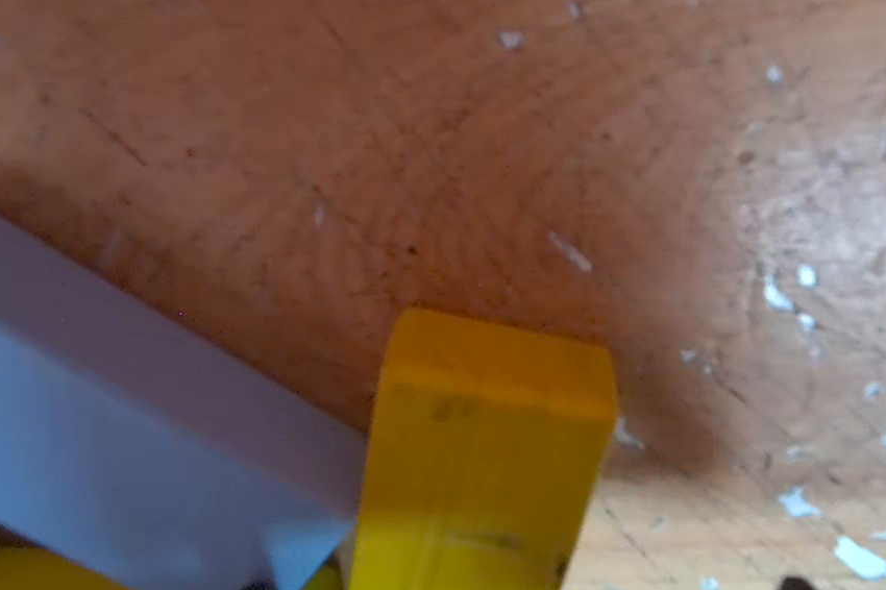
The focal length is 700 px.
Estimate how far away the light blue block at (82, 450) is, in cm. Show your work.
Physical span ≈ 3.1 cm
Edge pixels: (37, 541), (152, 310)
Apparent span = √((152 - 37)² + (541 - 310)²) = 258 px
Distance = focal length · physical span / apparent span = 700 · 3.1 / 258 = 8.4 cm
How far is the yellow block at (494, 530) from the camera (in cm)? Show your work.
Physical span ≈ 2.8 cm
Edge pixels: (361, 503), (573, 547)
Apparent span = √((573 - 361)² + (547 - 503)²) = 217 px
Distance = focal length · physical span / apparent span = 700 · 2.8 / 217 = 9.0 cm
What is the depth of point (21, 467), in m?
0.085
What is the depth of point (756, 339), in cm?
9.5
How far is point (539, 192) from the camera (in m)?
0.086
